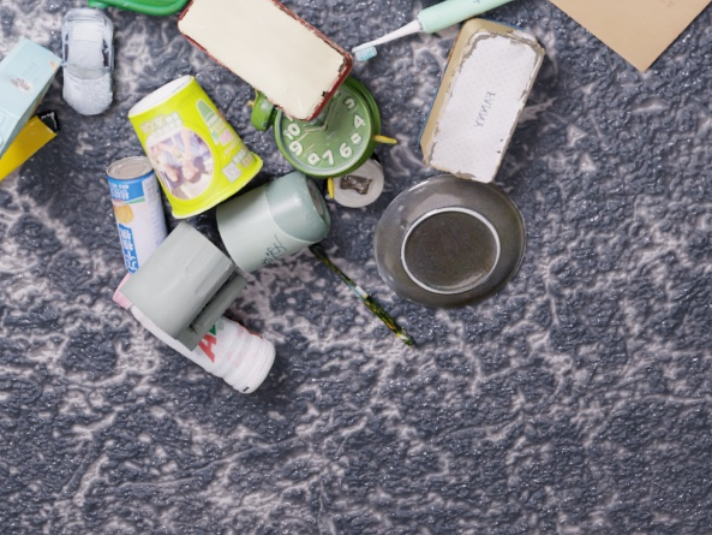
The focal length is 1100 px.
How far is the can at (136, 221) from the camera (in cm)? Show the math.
Edges: (124, 157), (145, 261)
Actual span ≈ 11.8 cm
Span in the image = √((145 − 124)² + (261 − 157)²) = 106 px
Distance = focal length × actual span ÷ span in the image = 1100 × 11.8 ÷ 106 = 122.5 cm
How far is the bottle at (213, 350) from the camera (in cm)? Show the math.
Edges: (115, 289), (268, 373)
Actual span ≈ 20.3 cm
Span in the image = √((268 − 115)² + (373 − 289)²) = 175 px
Distance = focal length × actual span ÷ span in the image = 1100 × 20.3 ÷ 175 = 127.6 cm
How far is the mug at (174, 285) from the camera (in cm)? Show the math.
Edges: (217, 246), (152, 322)
Actual span ≈ 11.1 cm
Span in the image = √((217 − 152)² + (322 − 246)²) = 100 px
Distance = focal length × actual span ÷ span in the image = 1100 × 11.1 ÷ 100 = 122.1 cm
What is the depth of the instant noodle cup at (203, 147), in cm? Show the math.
Edges: (155, 90), (225, 200)
Actual span ≈ 13.8 cm
Span in the image = √((225 − 155)² + (200 − 90)²) = 130 px
Distance = focal length × actual span ÷ span in the image = 1100 × 13.8 ÷ 130 = 116.8 cm
